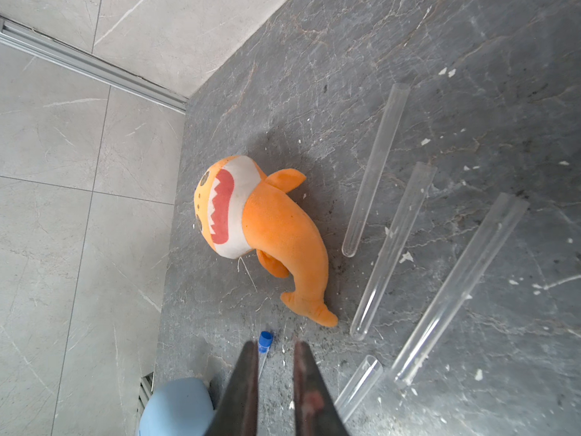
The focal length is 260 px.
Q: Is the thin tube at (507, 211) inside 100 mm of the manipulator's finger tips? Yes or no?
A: no
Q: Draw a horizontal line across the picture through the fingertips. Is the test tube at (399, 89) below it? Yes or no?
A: no
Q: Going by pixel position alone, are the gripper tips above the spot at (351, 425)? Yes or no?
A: yes
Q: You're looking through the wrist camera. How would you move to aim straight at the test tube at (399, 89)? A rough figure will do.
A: right 105 mm / up 72 mm
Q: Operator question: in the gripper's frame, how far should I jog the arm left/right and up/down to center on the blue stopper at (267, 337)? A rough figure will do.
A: left 18 mm / down 190 mm
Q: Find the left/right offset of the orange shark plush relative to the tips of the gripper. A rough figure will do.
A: left 35 mm
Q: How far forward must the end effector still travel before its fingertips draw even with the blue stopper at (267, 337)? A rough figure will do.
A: 155 mm
